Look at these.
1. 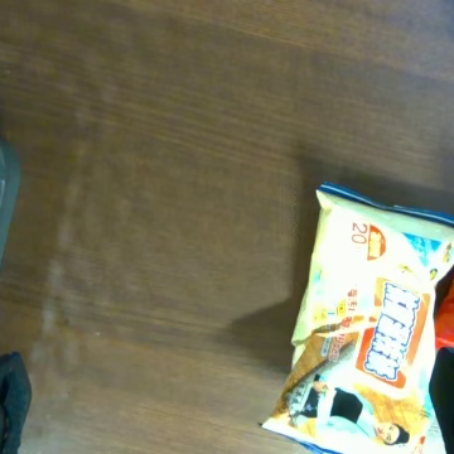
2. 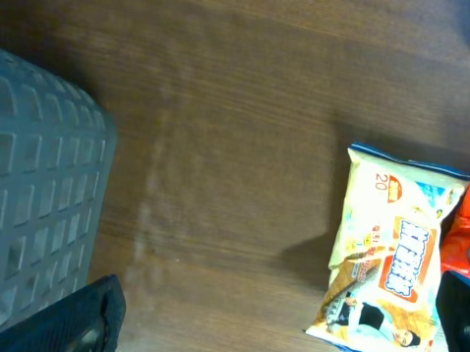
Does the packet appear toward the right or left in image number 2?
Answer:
right
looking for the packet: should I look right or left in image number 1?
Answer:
right
